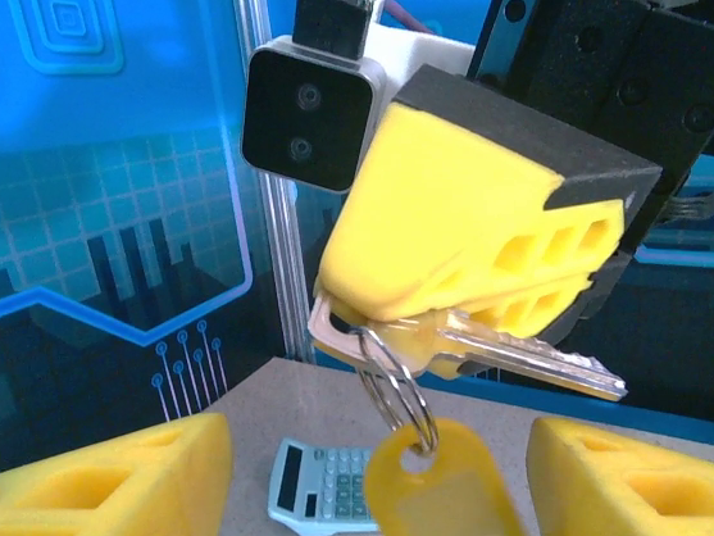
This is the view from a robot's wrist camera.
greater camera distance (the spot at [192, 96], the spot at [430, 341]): the spot at [192, 96]
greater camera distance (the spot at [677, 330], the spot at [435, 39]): the spot at [677, 330]
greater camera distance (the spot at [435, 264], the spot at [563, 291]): the spot at [563, 291]
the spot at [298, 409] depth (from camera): 28.8 inches
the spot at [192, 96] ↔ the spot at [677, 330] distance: 27.8 inches
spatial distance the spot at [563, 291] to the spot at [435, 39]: 3.7 inches
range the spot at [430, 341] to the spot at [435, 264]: 0.6 inches
